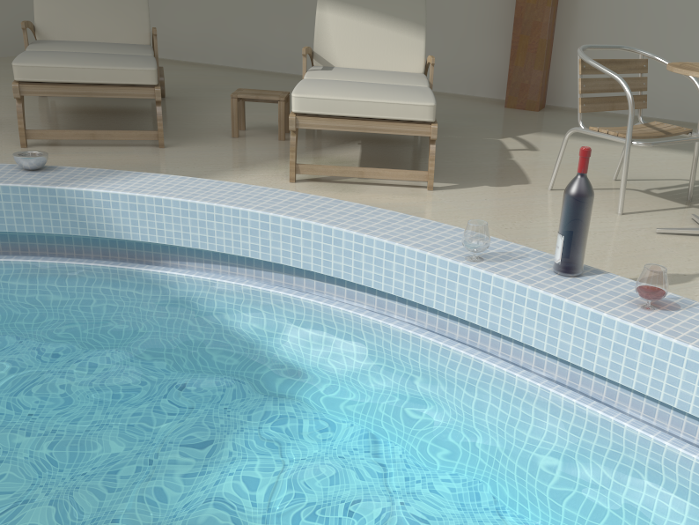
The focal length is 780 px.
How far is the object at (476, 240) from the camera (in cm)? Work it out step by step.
Edges: (479, 219), (474, 261)
True size ≈ 14.9 cm
Size in pixels = √((479 - 474)² + (261 - 219)²) = 42 px
Depth = focal length × true size / size in pixels = 780 × 14.9 / 42 = 276.7 cm
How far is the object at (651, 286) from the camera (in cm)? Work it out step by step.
Edges: (649, 263), (649, 309)
True size ≈ 14.3 cm
Size in pixels = 309 - 263 = 46 px
Depth = focal length × true size / size in pixels = 780 × 14.3 / 46 = 242.5 cm
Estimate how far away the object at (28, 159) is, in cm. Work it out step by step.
Edges: (12, 155), (48, 155)
True size ≈ 15.5 cm
Size in pixels = 48 - 12 = 36 px
Depth = focal length × true size / size in pixels = 780 × 15.5 / 36 = 335.8 cm
